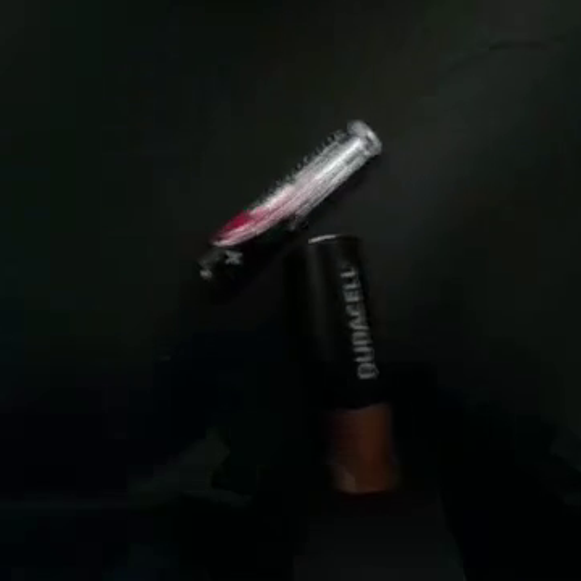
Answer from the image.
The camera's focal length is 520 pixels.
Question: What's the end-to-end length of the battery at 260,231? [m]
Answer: 0.044

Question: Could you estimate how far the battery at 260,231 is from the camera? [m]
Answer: 0.102

